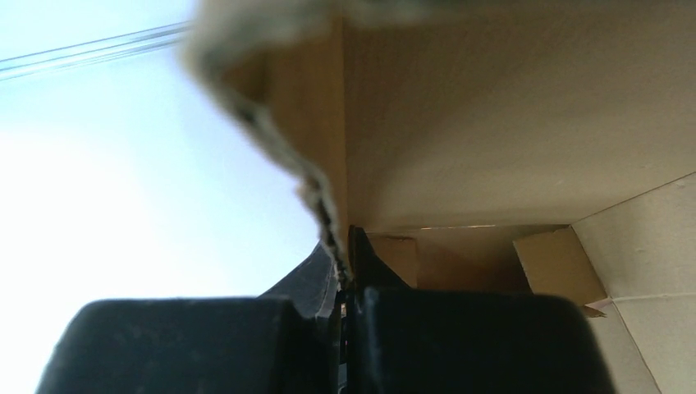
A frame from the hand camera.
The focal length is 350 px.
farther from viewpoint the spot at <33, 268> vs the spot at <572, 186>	spot at <33, 268>
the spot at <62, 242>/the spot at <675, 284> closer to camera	spot at <675, 284>
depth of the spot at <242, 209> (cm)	75
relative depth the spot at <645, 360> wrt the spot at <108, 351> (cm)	20
